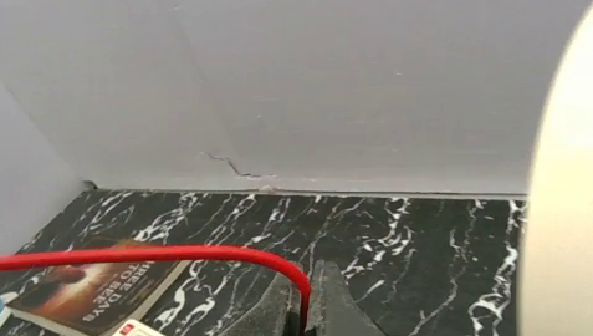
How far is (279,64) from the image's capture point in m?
0.593

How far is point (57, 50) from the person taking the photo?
0.773 meters

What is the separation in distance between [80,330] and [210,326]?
0.517ft

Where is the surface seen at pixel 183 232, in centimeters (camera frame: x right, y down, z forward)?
(-14.3, 8.3, 69.7)

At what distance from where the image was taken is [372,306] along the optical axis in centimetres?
46.3

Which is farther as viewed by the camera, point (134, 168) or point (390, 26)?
point (134, 168)

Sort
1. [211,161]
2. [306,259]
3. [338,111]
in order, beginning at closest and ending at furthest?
[306,259] < [338,111] < [211,161]

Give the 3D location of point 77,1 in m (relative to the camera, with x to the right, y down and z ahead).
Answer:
(-0.265, -0.201, 0.693)

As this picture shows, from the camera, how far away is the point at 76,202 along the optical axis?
90.4cm

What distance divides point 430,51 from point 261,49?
19.0cm

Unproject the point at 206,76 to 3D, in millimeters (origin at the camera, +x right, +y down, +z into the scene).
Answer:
(-105, -107, 662)

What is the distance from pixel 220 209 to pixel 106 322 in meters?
0.200

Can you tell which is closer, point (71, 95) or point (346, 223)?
point (346, 223)

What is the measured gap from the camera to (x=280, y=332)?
0.090 meters

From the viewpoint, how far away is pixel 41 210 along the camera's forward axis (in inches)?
36.65

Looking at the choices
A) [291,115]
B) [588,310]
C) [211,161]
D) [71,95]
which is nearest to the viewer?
[588,310]

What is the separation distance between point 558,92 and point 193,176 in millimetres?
657

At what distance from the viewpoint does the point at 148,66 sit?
70.2cm

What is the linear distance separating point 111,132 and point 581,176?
77.3 cm

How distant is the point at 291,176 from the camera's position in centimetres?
68.8

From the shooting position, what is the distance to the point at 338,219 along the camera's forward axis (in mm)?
587

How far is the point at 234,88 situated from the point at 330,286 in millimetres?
551

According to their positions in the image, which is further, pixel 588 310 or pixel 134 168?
pixel 134 168
